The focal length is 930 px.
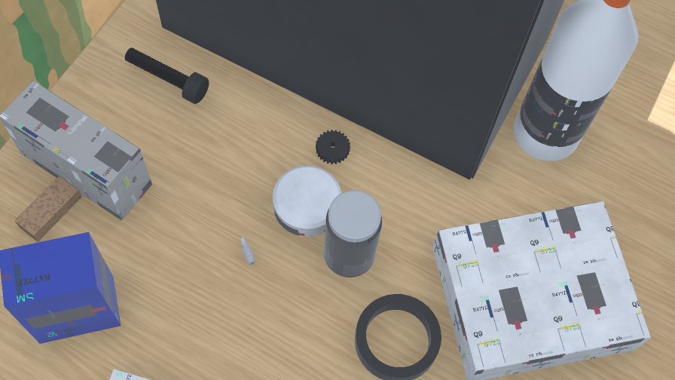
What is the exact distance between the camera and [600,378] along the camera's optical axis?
3.582 ft

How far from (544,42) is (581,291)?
1.160 ft

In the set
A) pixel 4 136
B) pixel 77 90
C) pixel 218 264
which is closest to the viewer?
pixel 218 264

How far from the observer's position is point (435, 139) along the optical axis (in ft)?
3.78

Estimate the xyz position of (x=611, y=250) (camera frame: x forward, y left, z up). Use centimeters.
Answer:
(109.7, -32.4, -7.2)

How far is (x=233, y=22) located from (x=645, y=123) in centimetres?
55.8

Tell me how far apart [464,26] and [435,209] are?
308 mm

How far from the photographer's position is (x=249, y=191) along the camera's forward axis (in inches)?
46.26

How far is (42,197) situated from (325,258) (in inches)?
13.96

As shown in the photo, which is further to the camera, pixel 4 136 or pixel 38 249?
pixel 4 136

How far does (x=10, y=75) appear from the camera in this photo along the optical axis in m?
1.62

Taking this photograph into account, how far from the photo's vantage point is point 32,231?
111.7 centimetres

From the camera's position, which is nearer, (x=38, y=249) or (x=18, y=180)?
(x=38, y=249)

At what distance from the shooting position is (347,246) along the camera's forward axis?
1.03m

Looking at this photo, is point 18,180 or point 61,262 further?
point 18,180

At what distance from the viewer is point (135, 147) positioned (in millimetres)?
1082

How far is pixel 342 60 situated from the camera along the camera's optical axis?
3.628 ft

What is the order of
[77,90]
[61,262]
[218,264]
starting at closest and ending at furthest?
[61,262]
[218,264]
[77,90]

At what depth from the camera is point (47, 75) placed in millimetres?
1730

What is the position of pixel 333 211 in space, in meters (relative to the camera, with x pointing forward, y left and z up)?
(1.026, 0.005, -0.024)

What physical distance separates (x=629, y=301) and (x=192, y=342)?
510mm

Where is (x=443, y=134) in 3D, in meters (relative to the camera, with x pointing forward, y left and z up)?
(1.131, -0.129, 0.067)

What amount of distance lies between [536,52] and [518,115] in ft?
0.29
